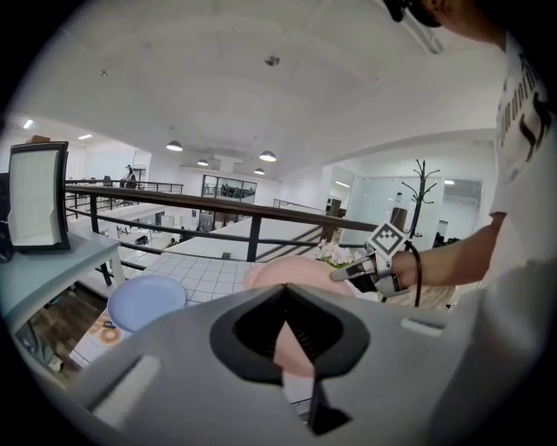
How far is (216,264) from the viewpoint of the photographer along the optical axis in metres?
0.574

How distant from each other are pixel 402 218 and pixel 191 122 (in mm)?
5961

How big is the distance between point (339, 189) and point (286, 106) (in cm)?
288.7

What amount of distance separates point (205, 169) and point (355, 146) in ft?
20.356

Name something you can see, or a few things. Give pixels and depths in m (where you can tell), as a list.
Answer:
- held plate (296,268): 0.305 m
- blue plate (145,300)

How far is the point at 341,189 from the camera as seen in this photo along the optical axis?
4.008 m

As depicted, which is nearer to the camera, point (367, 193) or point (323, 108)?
point (323, 108)

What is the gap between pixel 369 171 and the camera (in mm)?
3331

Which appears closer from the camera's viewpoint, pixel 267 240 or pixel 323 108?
pixel 267 240

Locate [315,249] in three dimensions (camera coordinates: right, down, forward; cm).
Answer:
(72.3, 59.6, 267.2)

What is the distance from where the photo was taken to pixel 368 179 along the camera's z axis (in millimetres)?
3690

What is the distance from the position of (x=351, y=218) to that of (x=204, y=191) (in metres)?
6.624

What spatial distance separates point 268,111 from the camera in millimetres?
2909

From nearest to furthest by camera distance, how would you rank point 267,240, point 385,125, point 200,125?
point 267,240, point 385,125, point 200,125

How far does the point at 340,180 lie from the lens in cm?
388.9

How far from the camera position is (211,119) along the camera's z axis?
10.774 feet

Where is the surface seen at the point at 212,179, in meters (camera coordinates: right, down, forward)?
(-3.439, -2.091, 5.998)

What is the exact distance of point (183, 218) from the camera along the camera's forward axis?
6.271m
